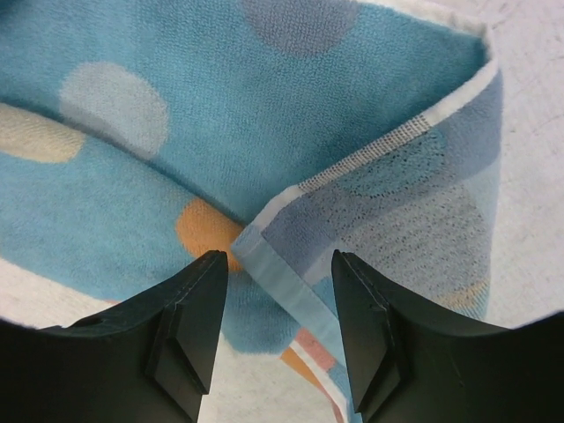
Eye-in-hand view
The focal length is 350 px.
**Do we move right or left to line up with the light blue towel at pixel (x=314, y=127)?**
Right.

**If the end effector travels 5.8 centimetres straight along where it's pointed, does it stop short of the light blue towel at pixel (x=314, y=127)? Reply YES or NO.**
NO.

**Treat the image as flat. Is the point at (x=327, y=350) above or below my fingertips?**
Below.

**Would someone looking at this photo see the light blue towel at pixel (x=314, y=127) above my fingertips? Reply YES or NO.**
YES.

